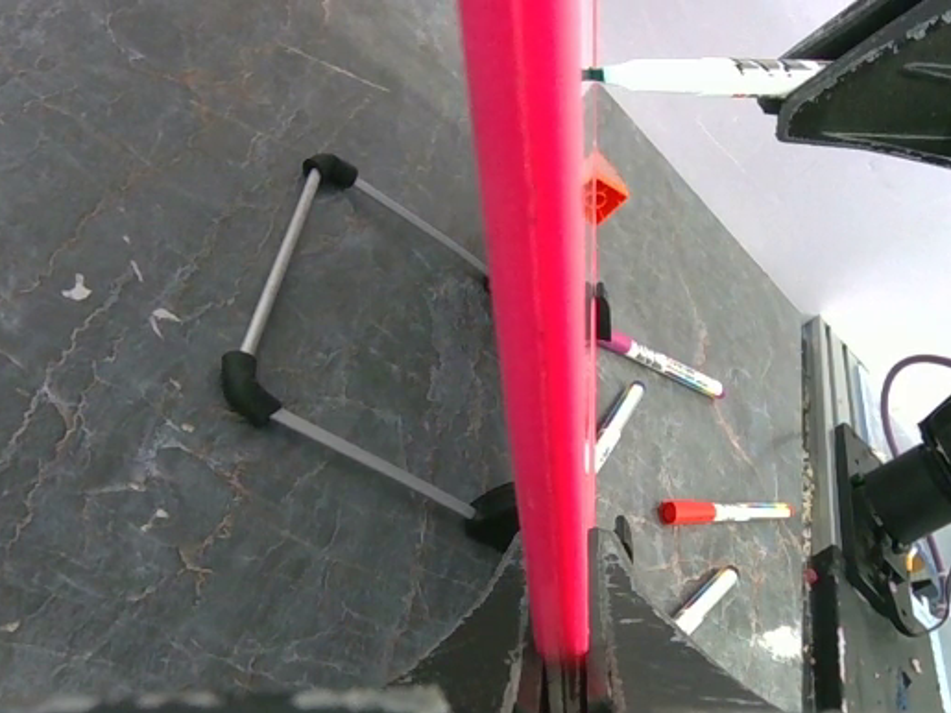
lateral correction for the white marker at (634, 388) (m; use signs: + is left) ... -0.033
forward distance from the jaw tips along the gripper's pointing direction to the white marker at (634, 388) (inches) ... 9.0
